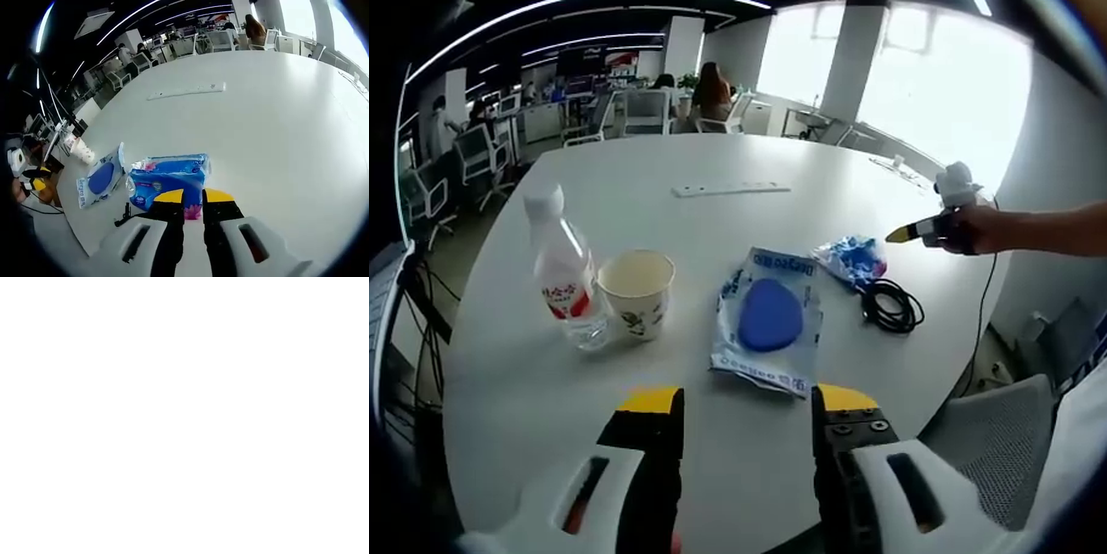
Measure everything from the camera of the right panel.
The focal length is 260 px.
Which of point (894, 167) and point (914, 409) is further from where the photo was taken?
point (894, 167)

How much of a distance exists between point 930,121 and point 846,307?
2677 mm

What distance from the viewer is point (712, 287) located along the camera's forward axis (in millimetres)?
334

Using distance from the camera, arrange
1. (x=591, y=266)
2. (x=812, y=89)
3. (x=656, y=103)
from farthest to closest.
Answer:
(x=812, y=89)
(x=656, y=103)
(x=591, y=266)

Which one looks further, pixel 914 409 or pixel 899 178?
pixel 899 178

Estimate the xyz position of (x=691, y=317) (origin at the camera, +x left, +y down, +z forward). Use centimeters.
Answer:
(5.6, 4.7, 29.4)

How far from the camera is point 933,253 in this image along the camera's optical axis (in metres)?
0.53

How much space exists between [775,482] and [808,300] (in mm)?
227

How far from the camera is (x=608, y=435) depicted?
6.9cm

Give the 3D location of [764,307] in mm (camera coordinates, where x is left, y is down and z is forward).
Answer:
(-32, 37, 308)

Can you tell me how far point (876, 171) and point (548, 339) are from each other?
53.85 inches

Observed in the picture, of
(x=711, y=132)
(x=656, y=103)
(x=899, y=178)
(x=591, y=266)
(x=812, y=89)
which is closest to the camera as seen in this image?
(x=591, y=266)

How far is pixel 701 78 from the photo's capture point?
1.99m

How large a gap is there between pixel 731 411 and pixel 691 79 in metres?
3.89

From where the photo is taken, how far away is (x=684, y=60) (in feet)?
13.16

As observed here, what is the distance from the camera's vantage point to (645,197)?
487 millimetres

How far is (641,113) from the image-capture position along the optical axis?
2.00 meters

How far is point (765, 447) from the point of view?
196 millimetres

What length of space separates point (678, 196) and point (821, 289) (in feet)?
1.12

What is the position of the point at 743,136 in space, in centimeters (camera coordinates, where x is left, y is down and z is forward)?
(-2.2, -61.6, 101.3)

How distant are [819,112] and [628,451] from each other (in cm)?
357.3

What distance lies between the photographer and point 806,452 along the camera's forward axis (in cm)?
19.4

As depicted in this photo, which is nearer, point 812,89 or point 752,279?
point 752,279
